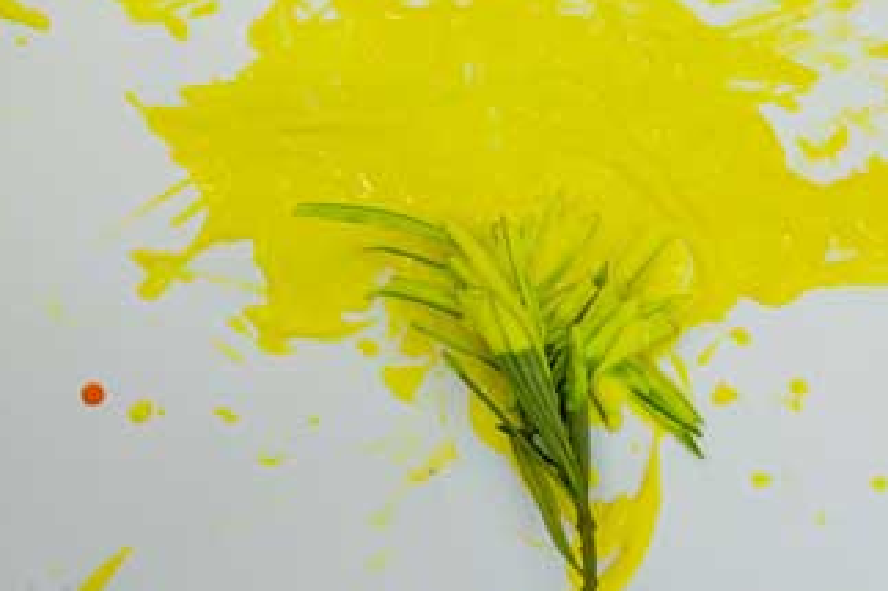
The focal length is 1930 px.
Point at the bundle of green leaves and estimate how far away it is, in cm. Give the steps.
Pixel: (542, 344)
Endpoints: (380, 207), (696, 454)
Apparent size = sqrt((696 - 380)**2 + (454 - 207)**2) = 401 px
Real size ~ 12.5 cm
Distance from the camera = focal length * real size / apparent size = 1930 * 12.5 / 401 = 60.2 cm
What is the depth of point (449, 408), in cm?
60.6
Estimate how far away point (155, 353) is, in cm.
61.0
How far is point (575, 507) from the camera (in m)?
0.594
